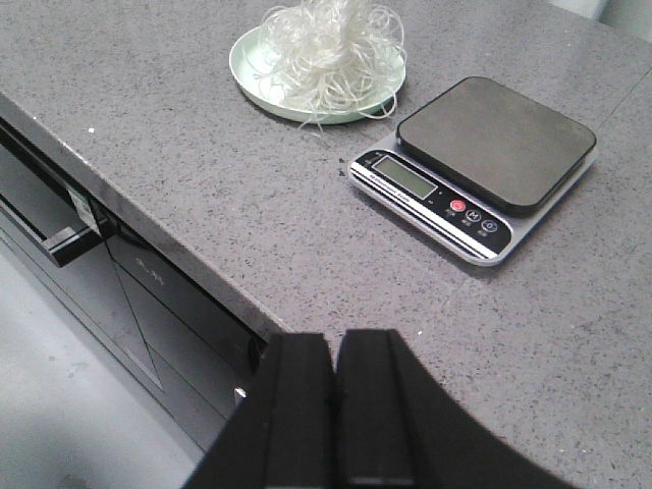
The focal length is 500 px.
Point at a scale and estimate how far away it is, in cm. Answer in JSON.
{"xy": [474, 168], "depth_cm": 41.0}
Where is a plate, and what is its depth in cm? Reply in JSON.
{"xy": [250, 56], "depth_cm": 54.0}
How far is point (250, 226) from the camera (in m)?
0.398
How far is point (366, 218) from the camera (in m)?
0.414
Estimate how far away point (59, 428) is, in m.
1.109
